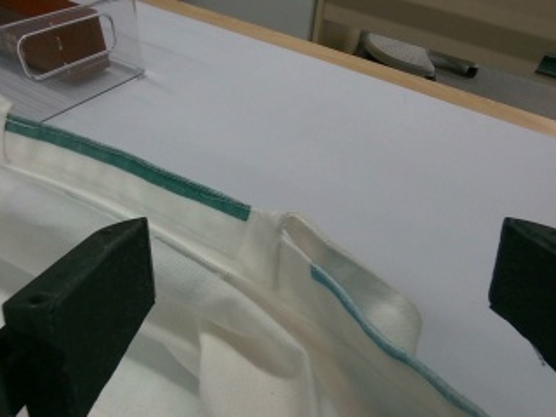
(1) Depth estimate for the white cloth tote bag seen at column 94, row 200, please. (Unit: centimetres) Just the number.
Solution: 19.1
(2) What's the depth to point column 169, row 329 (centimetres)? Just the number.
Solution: 17.5
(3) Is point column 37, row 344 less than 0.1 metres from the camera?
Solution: Yes
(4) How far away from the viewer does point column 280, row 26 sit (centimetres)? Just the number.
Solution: 146.5
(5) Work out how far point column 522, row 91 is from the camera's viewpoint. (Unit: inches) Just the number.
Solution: 71.1
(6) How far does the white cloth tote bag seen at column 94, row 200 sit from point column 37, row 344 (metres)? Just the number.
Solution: 0.144
